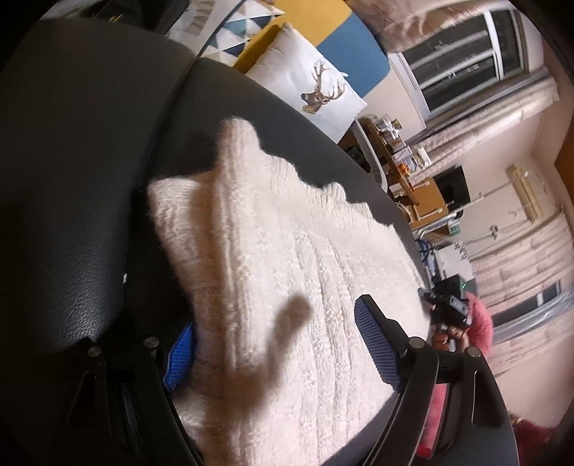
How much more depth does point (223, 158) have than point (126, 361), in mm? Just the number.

73

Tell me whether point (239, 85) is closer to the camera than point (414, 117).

Yes

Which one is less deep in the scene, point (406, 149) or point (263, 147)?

point (263, 147)

